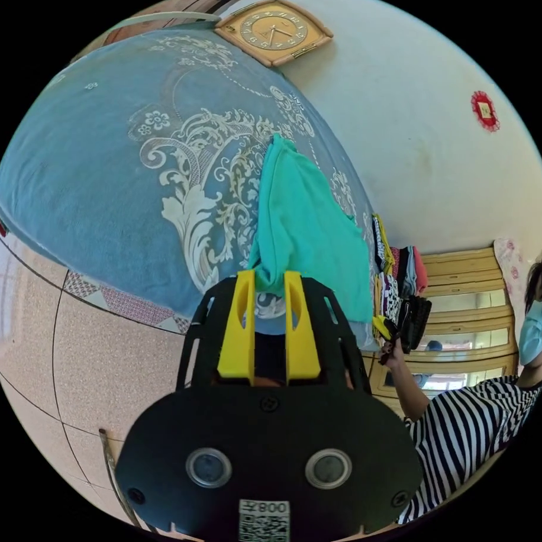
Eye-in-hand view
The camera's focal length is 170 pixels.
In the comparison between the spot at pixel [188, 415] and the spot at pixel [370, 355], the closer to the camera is the spot at pixel [188, 415].
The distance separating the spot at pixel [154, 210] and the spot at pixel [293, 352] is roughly 9 inches.
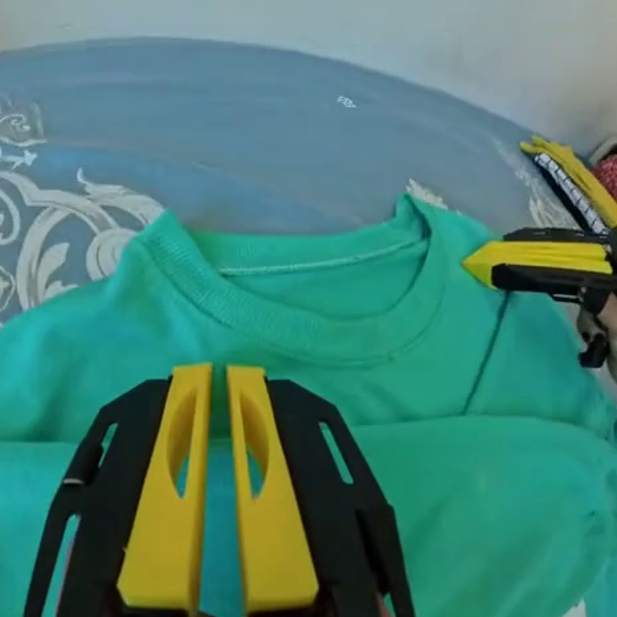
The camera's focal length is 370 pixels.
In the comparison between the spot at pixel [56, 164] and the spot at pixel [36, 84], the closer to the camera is the spot at pixel [56, 164].
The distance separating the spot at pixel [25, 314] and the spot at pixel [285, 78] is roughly 19 inches.
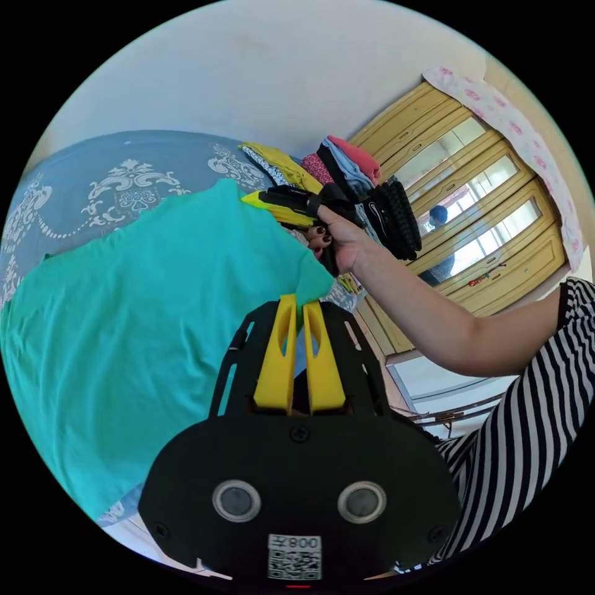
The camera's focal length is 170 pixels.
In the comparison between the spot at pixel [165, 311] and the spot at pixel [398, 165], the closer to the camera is the spot at pixel [165, 311].
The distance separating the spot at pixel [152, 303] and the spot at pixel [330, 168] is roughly 53 inches.
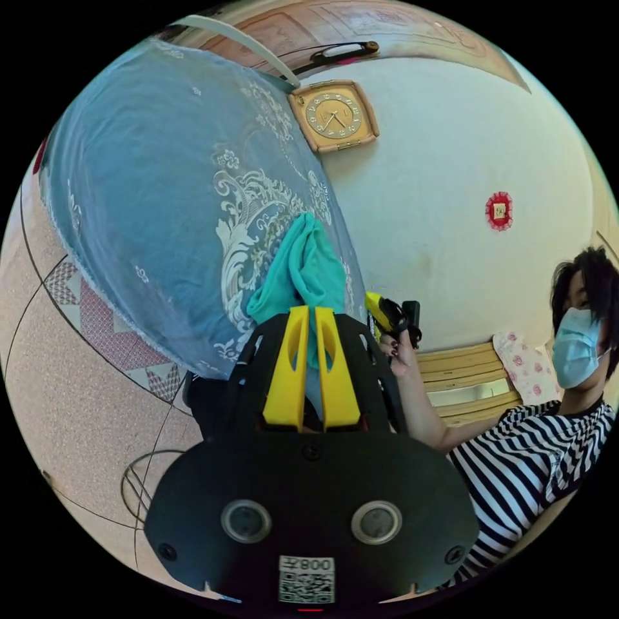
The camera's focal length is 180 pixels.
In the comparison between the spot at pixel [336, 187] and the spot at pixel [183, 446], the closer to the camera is the spot at pixel [183, 446].
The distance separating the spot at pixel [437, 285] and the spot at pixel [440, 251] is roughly 15 inches.
